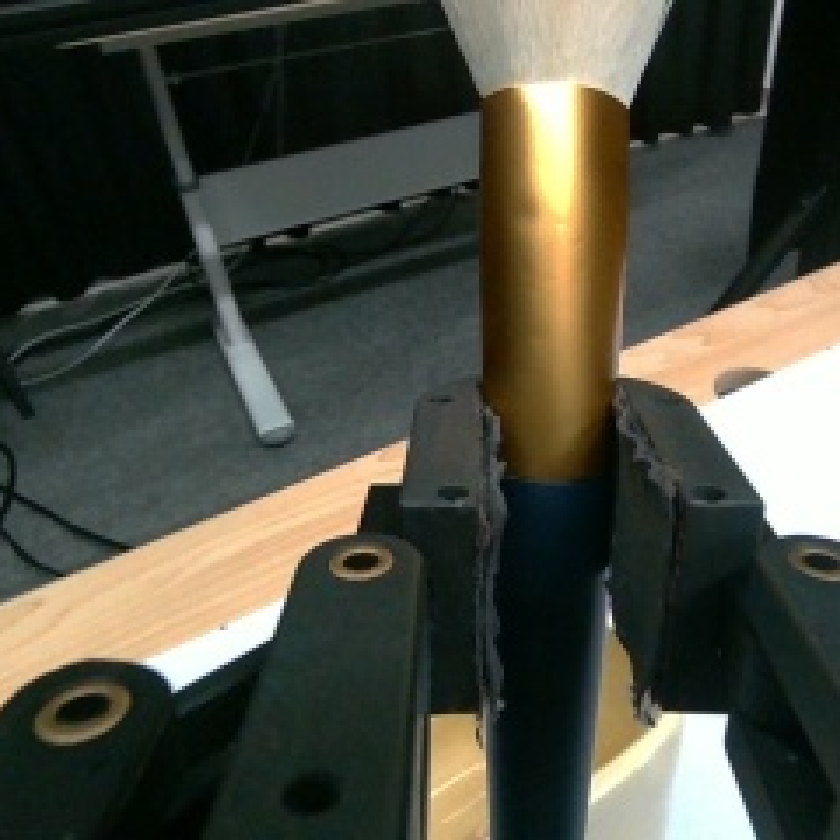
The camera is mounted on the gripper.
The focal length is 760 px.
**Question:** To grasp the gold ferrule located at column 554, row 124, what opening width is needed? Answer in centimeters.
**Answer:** Approximately 1.7 centimeters.

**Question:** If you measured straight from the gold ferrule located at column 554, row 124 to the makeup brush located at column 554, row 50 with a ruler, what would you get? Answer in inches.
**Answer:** About 0.3 inches apart.

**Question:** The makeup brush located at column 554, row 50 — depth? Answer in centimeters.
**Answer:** It's 8.3 centimeters away.

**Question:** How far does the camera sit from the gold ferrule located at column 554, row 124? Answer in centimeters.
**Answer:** About 8.5 centimeters from the camera.

